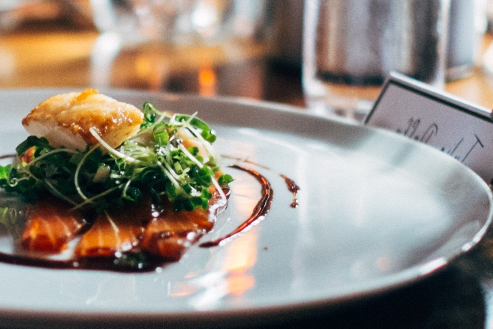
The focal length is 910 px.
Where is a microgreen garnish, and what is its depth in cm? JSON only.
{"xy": [125, 166], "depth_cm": 33.6}
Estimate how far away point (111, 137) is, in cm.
34.0
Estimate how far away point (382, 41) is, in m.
0.472
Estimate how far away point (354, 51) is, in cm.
47.8
